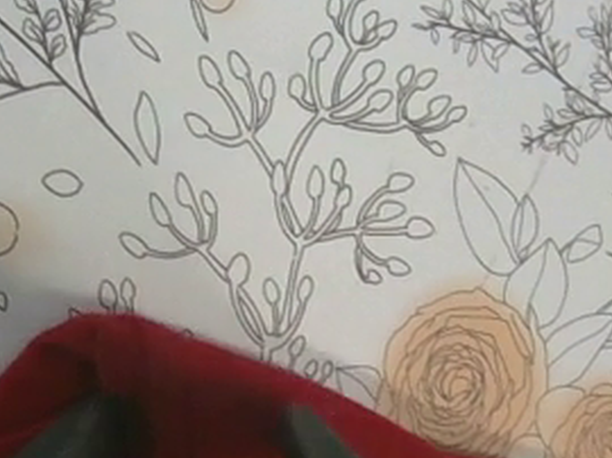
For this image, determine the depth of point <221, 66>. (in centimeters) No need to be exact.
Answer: ~15 cm
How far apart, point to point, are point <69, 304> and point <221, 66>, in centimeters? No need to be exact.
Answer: ~5 cm
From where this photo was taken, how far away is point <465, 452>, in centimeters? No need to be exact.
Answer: ~18 cm
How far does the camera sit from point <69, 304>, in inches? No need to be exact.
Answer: ~6 in
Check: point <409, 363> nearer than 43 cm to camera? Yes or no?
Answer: yes
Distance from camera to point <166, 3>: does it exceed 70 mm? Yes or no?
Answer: yes
